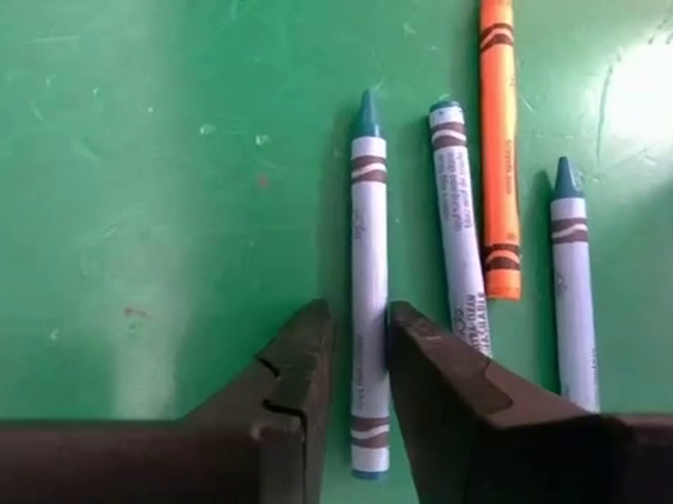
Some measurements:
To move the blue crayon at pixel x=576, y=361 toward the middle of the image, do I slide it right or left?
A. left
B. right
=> A.
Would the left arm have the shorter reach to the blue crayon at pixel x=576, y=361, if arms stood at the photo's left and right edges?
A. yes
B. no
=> B.
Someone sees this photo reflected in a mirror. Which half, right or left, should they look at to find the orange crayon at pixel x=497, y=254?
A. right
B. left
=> B.
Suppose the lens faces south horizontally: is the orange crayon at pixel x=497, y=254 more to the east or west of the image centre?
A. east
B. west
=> B.
